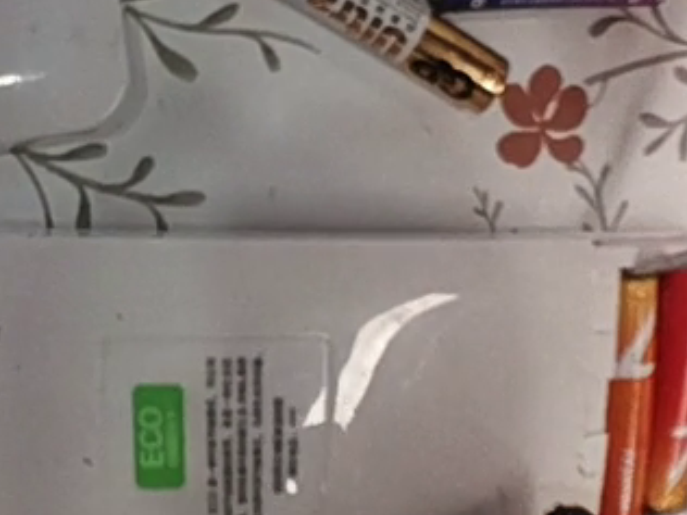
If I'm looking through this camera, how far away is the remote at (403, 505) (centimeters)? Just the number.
10.6

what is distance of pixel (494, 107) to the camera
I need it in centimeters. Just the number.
12.1

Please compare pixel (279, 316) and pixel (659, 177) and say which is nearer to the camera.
pixel (279, 316)

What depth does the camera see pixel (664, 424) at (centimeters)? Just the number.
11.8

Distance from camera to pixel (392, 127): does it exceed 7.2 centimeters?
yes

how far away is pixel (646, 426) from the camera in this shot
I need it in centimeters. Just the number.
11.7

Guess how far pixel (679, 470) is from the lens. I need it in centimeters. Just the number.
11.9

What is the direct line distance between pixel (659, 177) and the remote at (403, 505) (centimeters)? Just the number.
7.4

